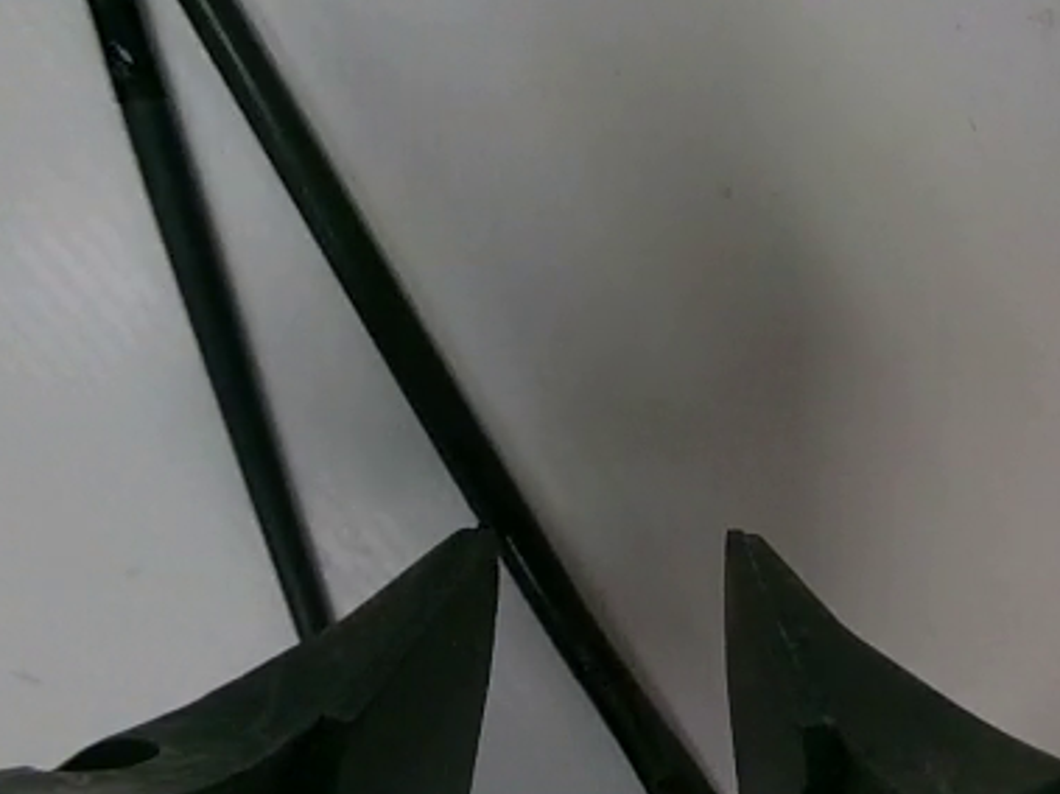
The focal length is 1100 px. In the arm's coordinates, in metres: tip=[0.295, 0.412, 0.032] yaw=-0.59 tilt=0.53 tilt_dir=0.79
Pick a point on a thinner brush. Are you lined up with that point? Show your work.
Thinner brush: at (191, 297)
Where the gripper would land: (598, 503)
Error right in the picture ≈ -0.053 m
Error up in the picture ≈ 0.034 m
Picture right, in the arm's axes = (cos(yaw), sin(yaw)) = (cos(-0.59), sin(-0.59)) = (0.831, -0.556)
Picture up, in the arm's axes = (-sin(yaw), cos(yaw)) = (0.556, 0.831)
Move = error right · picture right + error up · picture up = -0.053 · (0.831, -0.556) + 0.034 · (0.556, 0.831) = (-0.025, 0.058) m
New position = tip + move = (0.295, 0.412) + (-0.025, 0.058) = (0.270, 0.470) m
Length of the move = √((-0.025)² + 0.058²) = 0.063 m
Lined up (within 0.02 m)? 0.063 ≥ 0.02, so no
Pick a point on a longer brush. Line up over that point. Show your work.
Longer brush: at (378, 297)
Where the gripper would land: (598, 503)
Error right in the picture ≈ -0.029 m
Error up in the picture ≈ 0.033 m
Picture right, in the arm's axes = (cos(yaw), sin(yaw)) = (cos(-0.59), sin(-0.59)) = (0.831, -0.556)
Picture up, in the arm's axes = (-sin(yaw), cos(yaw)) = (0.556, 0.831)
Move = error right · picture right + error up · picture up = -0.029 · (0.831, -0.556) + 0.033 · (0.556, 0.831) = (-0.006, 0.044) m
New position = tip + move = (0.295, 0.412) + (-0.006, 0.044) = (0.289, 0.456) m
Length of the move = √((-0.006)² + 0.044²) = 0.044 m
Lined up already (within 0.02 m)? 0.044 ≥ 0.02, so no
